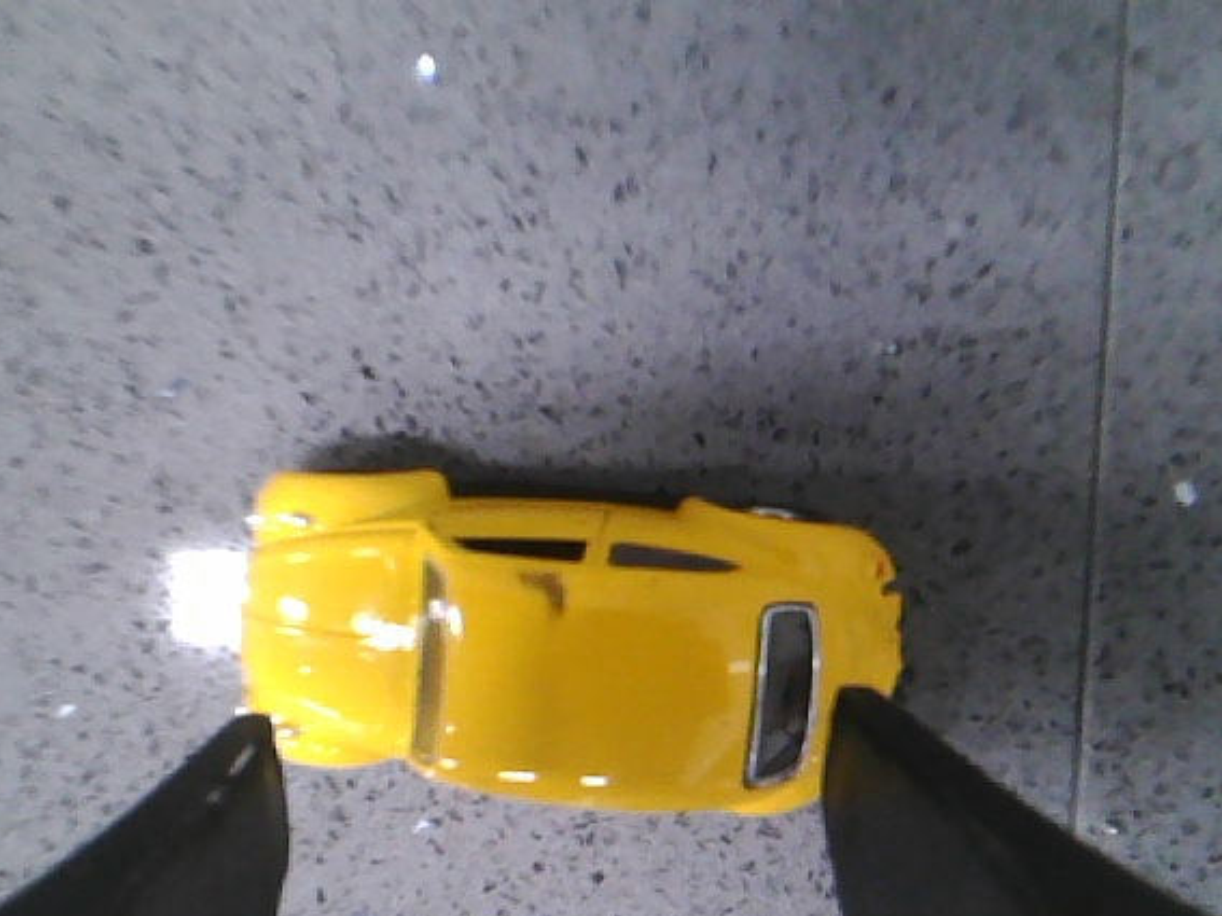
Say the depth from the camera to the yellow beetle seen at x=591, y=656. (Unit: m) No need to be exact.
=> Approx. 0.15 meters.
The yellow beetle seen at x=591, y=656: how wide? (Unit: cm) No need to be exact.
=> Approx. 4 centimeters.
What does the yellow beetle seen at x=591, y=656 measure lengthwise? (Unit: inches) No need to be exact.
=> Approx. 4 inches.
